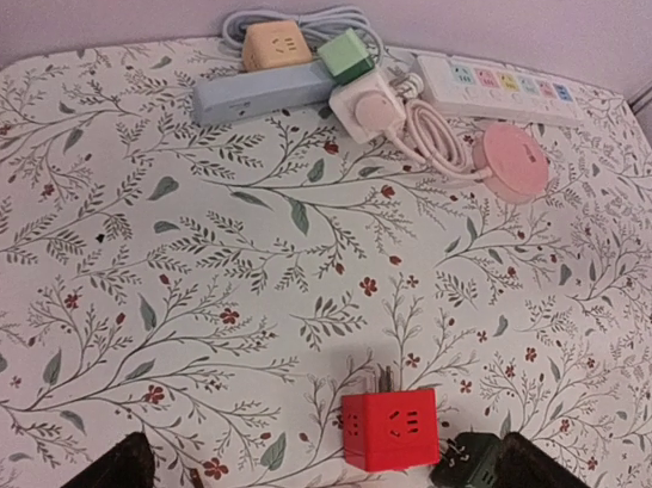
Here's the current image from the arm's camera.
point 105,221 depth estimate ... 0.329 meters
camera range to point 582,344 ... 0.412 meters
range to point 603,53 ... 0.559 meters
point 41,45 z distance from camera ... 0.364 meters
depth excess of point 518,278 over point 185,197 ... 0.062 meters
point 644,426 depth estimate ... 0.396 meters
